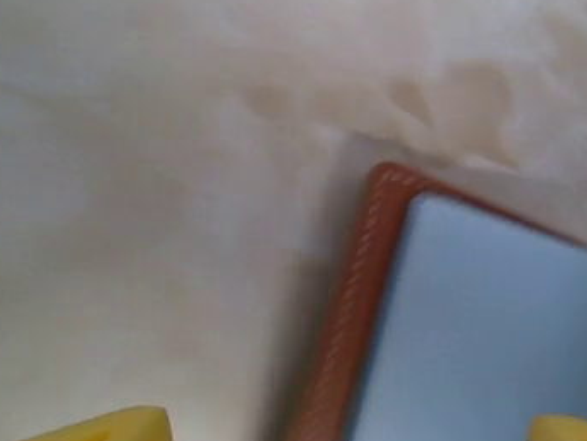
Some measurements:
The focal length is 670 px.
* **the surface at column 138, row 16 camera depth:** 4.9 in
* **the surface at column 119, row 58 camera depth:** 4.8 in
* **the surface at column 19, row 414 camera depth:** 4.6 in
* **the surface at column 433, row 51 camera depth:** 6.2 in
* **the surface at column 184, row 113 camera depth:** 5.1 in
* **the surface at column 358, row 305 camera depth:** 5.6 in
